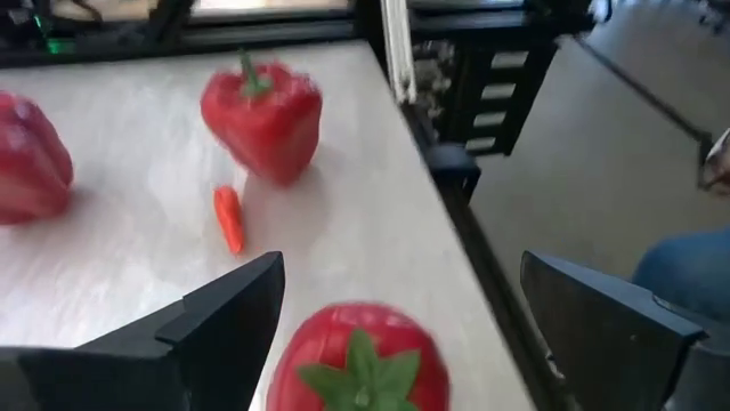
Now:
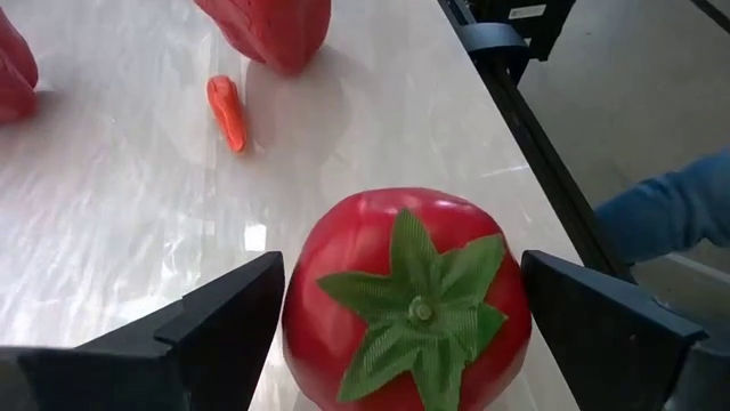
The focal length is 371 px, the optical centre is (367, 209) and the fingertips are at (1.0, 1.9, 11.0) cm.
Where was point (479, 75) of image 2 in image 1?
[438, 191]
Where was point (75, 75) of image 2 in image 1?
[103, 177]
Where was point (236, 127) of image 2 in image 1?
[235, 232]
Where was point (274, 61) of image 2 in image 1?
[268, 176]
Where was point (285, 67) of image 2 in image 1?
[278, 181]
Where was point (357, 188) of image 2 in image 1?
[332, 291]
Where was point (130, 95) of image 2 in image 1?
[149, 195]
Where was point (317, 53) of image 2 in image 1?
[306, 167]
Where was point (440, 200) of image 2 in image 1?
[390, 316]
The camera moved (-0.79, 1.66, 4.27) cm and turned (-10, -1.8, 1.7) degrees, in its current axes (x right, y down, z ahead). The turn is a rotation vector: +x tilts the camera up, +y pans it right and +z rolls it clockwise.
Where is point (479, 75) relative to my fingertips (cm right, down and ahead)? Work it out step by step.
In image 1: (438, 191)
Lens distortion: small
With the camera's turn undone = (438, 191) rotated by (10, 1.8, -1.7) degrees = (451, 122)
Parallax in y = 122 - 75 = 47 px
Pixels from centre = 122 - 209 = -87 px
Depth = (focal length * move down - pixels from centre * move ahead) / parallax = (371 * 1.66 - (-87) * 4.27) / 47 = (615.86 - (-371.49)) / 47 = 987.35 / 47 = 21.0 cm
Right of the camera = (x - centre x) * depth / focal length = (479 - 367) * 21.0 / 371 = 6.3 cm
Down from the camera = (y - centre y) * depth / focal length = (75 - 209) * 21.0 / 371 = -7.6 cm
From the fingertips = (right, down, depth) - fingertips = (6.3, -7.6, 21.0) - (1.0, 1.9, 11.0) = (5.3, -9.5, 10.0) cm
Between the fingers? no
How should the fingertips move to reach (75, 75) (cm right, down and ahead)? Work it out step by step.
In image 1: (103, 177)
Lens distortion: small
With the camera's turn undone = (103, 177) rotated by (10, 1.8, -1.7) degrees = (111, 119)
Parallax in y = 119 - 75 = 44 px
Pixels from centre = 119 - 209 = -90 px
Depth = (focal length * move down - pixels from centre * move ahead) / parallax = (371 * 1.66 - (-90) * 4.27) / 44 = (615.86 - (-384.3)) / 44 = 1000.16 / 44 = 22.7 cm
Right of the camera ≈ -18.1 cm
Down from the camera ≈ -8.3 cm
From the fingertips = (right, down, depth) - fingertips = (-18.1, -8.3, 22.7) - (1.0, 1.9, 11.0) = (-19.1, -10.2, 11.7) cm
Between the fingers? no
